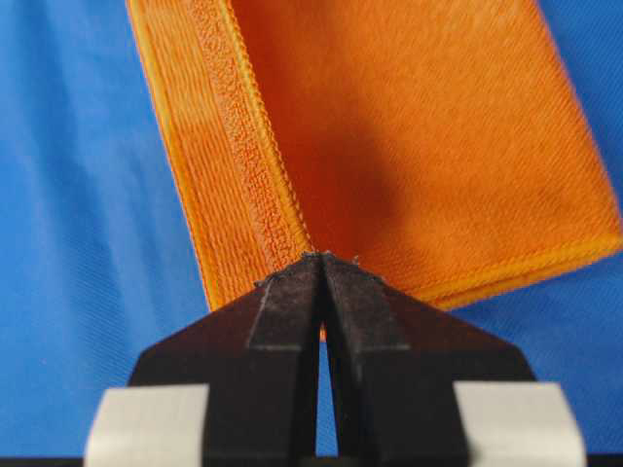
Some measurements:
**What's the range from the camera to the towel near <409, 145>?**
22 centimetres

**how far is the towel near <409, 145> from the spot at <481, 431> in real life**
16 centimetres

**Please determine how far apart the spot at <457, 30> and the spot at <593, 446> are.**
15 centimetres

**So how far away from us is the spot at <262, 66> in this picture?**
23 centimetres

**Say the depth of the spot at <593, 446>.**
20 centimetres

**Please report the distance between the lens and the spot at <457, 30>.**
22 centimetres

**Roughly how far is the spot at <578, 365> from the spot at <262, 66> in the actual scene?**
15 centimetres

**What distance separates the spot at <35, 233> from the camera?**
25 centimetres

